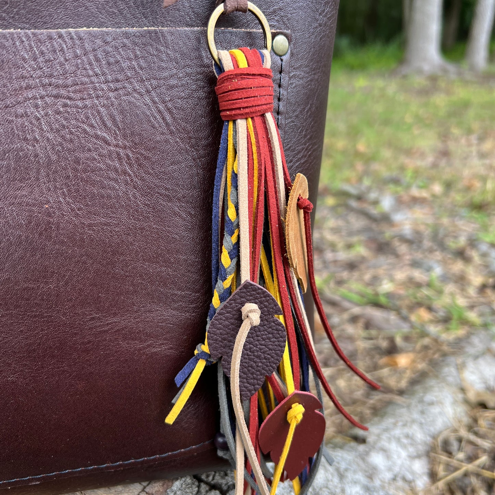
| the tassel charm length | 8 inches. |
